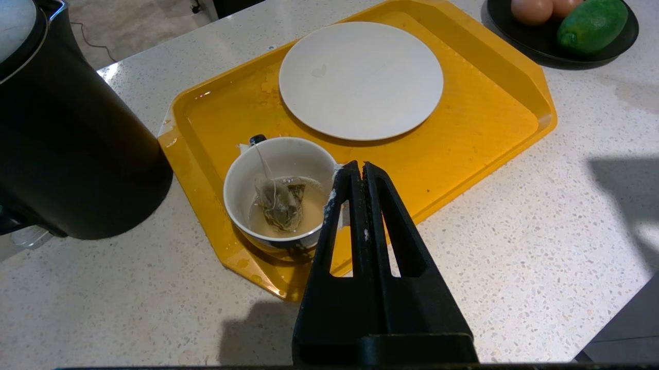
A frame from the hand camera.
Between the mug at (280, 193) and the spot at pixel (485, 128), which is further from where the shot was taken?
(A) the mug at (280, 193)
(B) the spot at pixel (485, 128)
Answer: B
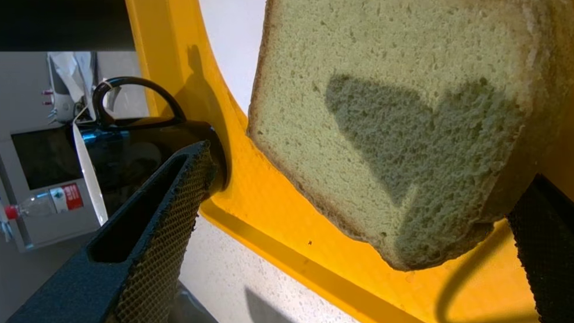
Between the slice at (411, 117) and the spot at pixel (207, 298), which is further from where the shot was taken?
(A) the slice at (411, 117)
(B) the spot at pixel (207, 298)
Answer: B
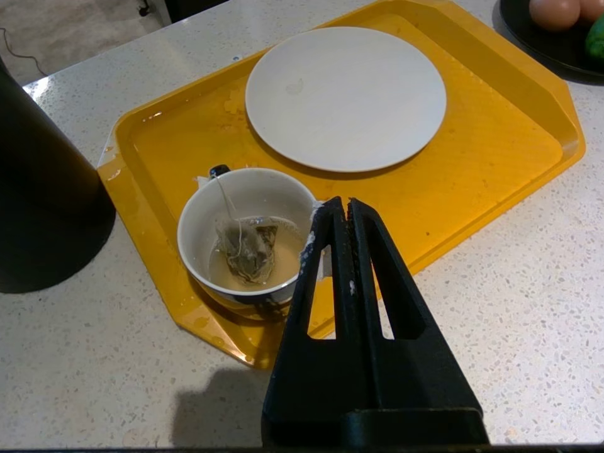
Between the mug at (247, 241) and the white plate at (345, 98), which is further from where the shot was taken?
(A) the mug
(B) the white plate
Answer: B
